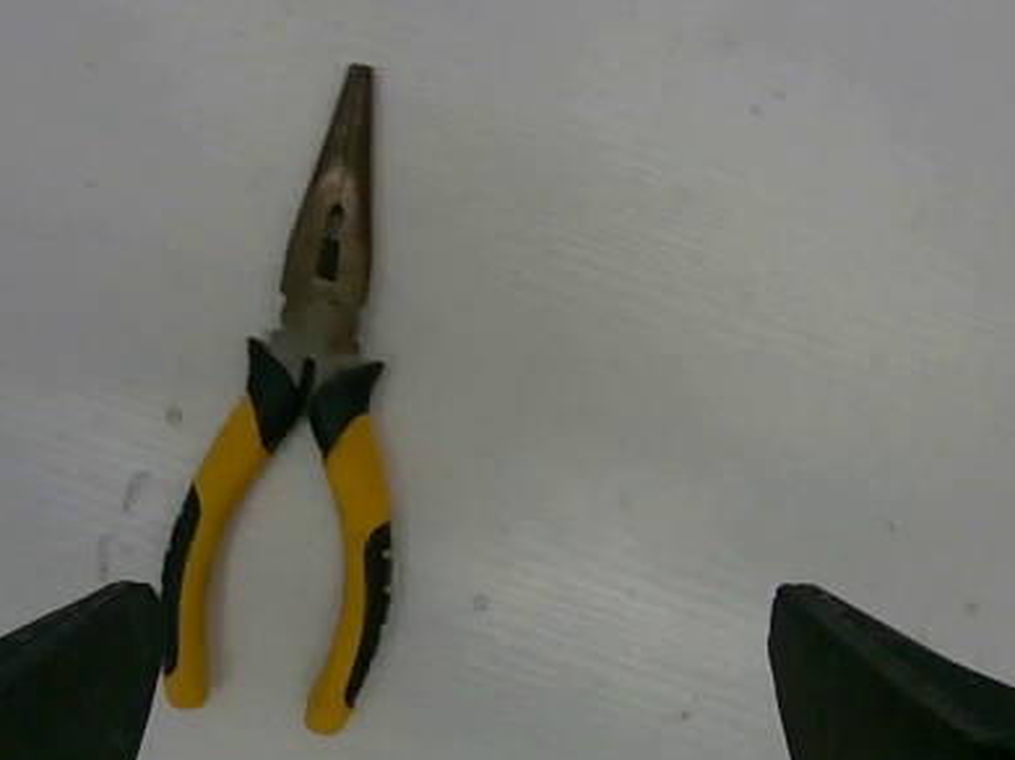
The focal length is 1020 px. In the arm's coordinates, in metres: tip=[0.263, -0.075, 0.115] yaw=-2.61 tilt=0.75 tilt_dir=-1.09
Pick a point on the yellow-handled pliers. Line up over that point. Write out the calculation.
Yellow-handled pliers: pixel (360, 490)
Where the gripper would land: (460, 494)
Gap right in the picture ≈ -0.024 m
Gap up in the picture ≈ 0.003 m
Picture right, in the arm's axes = (cos(yaw), sin(yaw)) = (cos(-2.61), sin(-2.61)) = (-0.862, -0.507)
Picture up, in the arm's axes = (-sin(yaw), cos(yaw)) = (0.507, -0.862)
Move = gap right × picture right + gap up × picture up = -0.024 × (-0.862, -0.507) + 0.003 × (0.507, -0.862) = (0.022, 0.010) m
Goal = tip + move = (0.263, -0.075) + (0.022, 0.010) = (0.285, -0.065) m
Length of the move = √(0.022² + 0.010²) = 0.024 m
Lined up already (within 0.02 m)? 0.024 ≥ 0.02, so no
